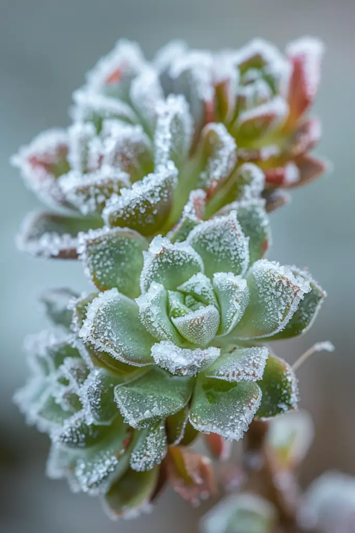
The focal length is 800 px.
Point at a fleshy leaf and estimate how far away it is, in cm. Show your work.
Location: (53, 234)
Endpoints: (17, 238), (101, 225)
Apparent size = √((101 - 17)² + (238 - 225)²) = 85 px
Actual size ≈ 1.5 cm
Distance = focal length × actual size / apparent size = 800 × 1.5 / 85 = 14.1 cm
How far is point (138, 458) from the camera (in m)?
0.118
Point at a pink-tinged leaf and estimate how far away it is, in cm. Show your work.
Location: (303, 74)
Endpoints: (294, 120), (308, 37)
Apparent size = √((308 - 294)² + (120 - 37)²) = 84 px
Actual size ≈ 1.5 cm
Distance = focal length × actual size / apparent size = 800 × 1.5 / 84 = 14.3 cm
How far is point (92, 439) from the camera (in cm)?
12.6
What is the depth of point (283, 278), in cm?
11.3
